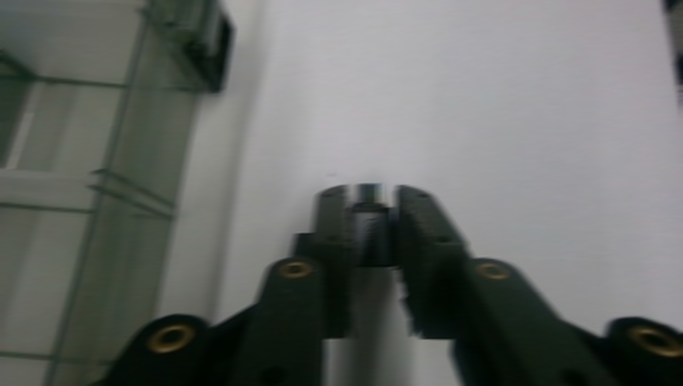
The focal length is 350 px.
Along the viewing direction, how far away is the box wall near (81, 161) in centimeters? 12 cm.
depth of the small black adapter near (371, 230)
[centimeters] 9 cm.
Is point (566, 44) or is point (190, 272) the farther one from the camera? Point (566, 44).
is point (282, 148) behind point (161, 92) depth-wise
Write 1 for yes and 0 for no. 1
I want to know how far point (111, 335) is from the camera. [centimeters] 8 cm.
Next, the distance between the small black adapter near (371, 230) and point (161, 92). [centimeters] 7 cm.
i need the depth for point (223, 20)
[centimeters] 12 cm.
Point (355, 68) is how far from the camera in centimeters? 14 cm.
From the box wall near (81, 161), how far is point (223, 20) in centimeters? 7 cm.
